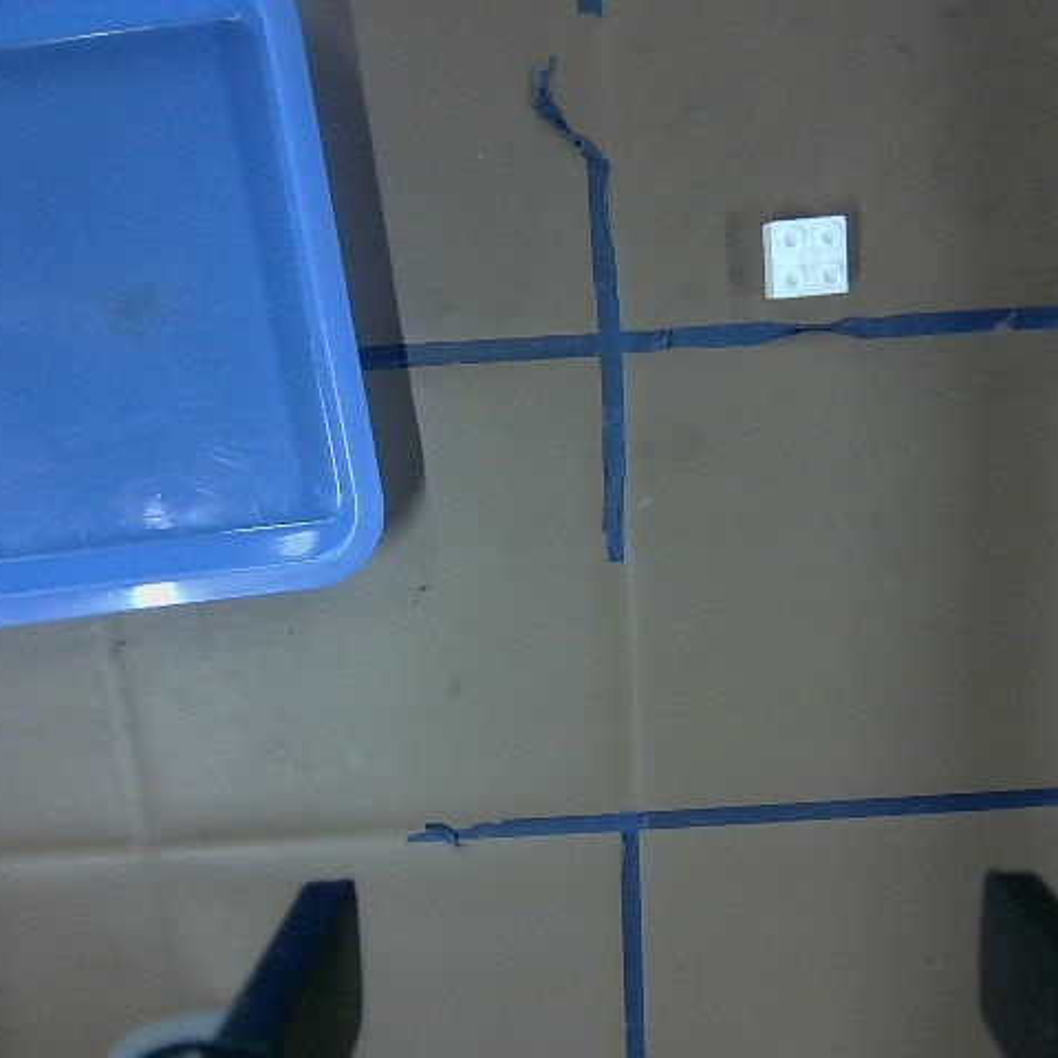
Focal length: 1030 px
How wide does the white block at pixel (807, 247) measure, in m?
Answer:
Close to 0.03 meters.
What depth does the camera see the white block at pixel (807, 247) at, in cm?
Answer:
Roughly 43 centimeters.
